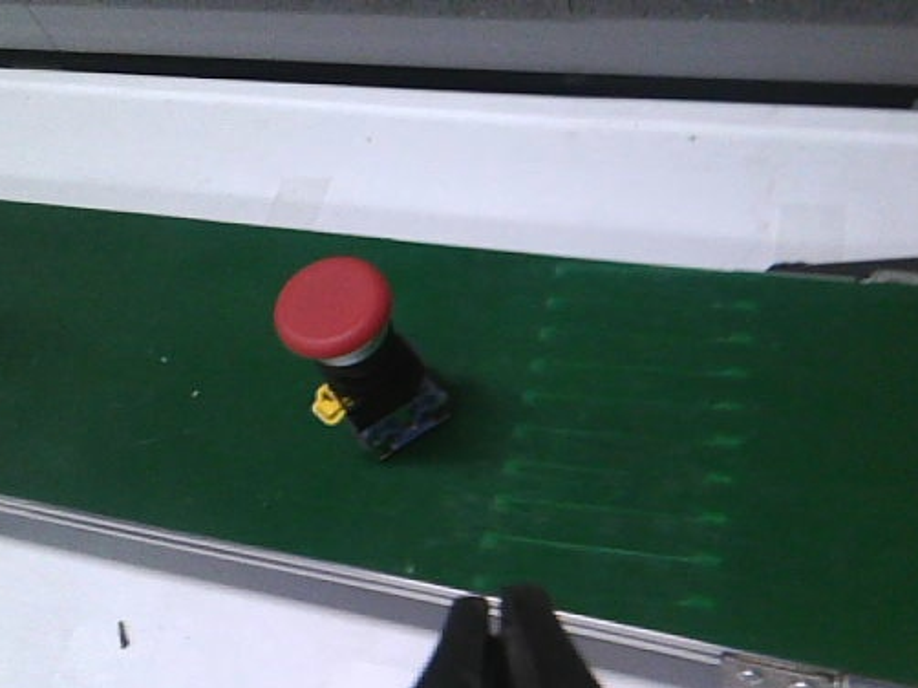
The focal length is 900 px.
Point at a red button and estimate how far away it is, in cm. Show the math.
Position in the image: (333, 306)
Edge pixels: (281, 334), (387, 281)
Apparent span = sqrt((387 - 281)^2 + (334 - 281)^2) = 119 px
Actual span ≈ 3.7 cm
Depth = focal length * actual span / apparent span = 900 * 3.7 / 119 = 28.0 cm
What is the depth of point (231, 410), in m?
0.363
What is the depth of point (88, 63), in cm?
61.2
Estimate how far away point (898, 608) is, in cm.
27.8
